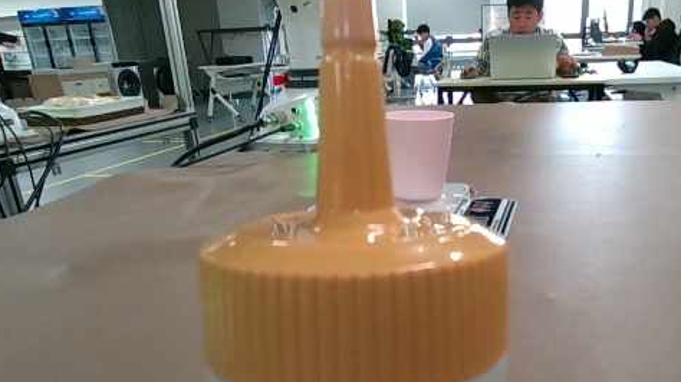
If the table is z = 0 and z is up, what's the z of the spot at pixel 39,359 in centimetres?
It's 0.0 cm up.

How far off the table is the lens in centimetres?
It's 19.1 cm up.

